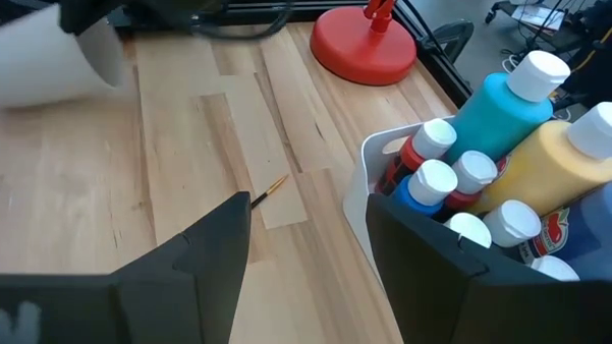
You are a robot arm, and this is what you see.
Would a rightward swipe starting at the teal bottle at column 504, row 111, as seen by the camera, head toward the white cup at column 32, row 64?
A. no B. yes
A
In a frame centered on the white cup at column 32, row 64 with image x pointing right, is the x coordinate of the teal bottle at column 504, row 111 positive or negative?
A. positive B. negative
A
